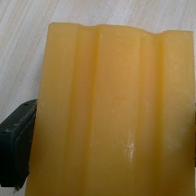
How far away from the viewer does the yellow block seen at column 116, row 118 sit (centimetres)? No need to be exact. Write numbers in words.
seven centimetres
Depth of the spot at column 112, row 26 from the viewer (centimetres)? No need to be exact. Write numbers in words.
nine centimetres
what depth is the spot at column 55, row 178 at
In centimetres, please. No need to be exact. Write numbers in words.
seven centimetres
